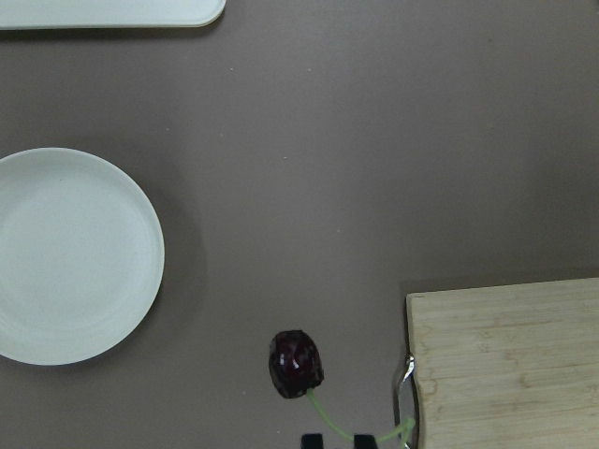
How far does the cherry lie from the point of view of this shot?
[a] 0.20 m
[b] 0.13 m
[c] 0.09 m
[a] 0.20 m
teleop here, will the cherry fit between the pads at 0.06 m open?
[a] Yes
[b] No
[a] Yes
